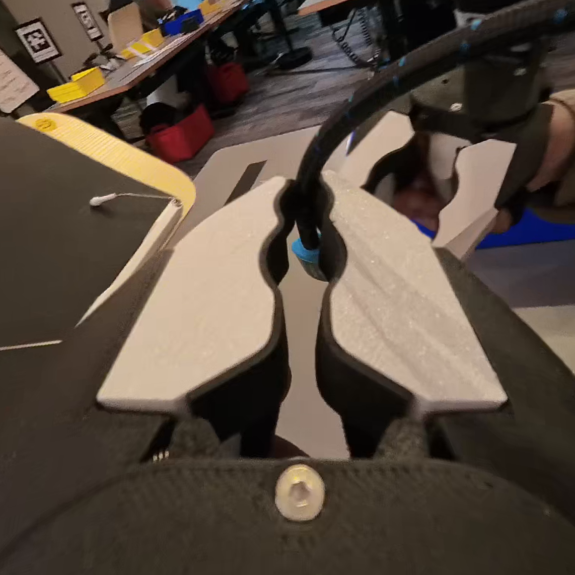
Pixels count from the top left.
Distance, the spot at <385, 263> to the spot at <3, 77>, in m? Round it.
1.9 m

In this image, is the spot at <343, 71> over 7 m away from the camera? Reply YES or NO.
NO

Please report the distance between the lens and the spot at <111, 54>. I need it in m. Round it.
2.7 m

Now determine: the spot at <3, 77> or the spot at <559, 31>, which is farther from the camera?
the spot at <3, 77>

